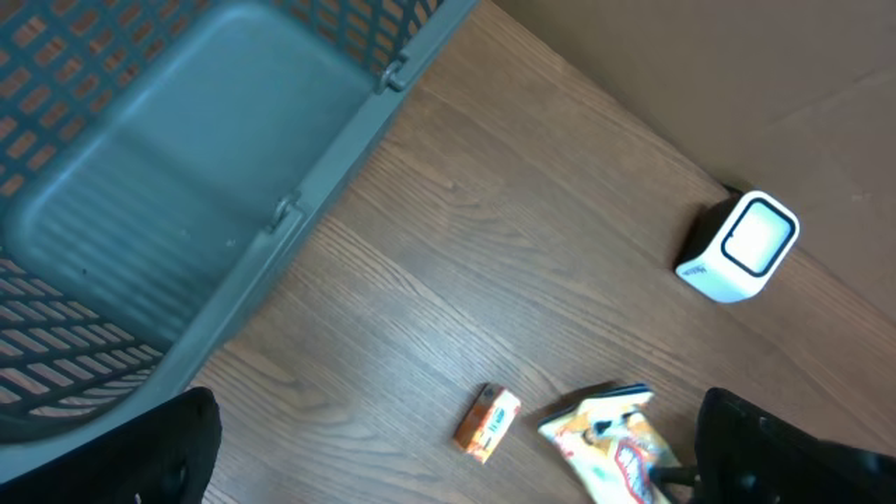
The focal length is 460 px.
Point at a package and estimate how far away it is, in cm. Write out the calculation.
Pixel: (483, 427)
Edge pixels: (467, 451), (507, 390)
Size in pixels = √((507 - 467)² + (451 - 390)²) = 73 px
Actual size ≈ 7.5 cm
Distance = focal length · actual size / size in pixels = 460 · 7.5 / 73 = 47.3 cm
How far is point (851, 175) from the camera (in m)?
0.537
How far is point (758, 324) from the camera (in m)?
0.625
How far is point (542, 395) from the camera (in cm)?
53.2
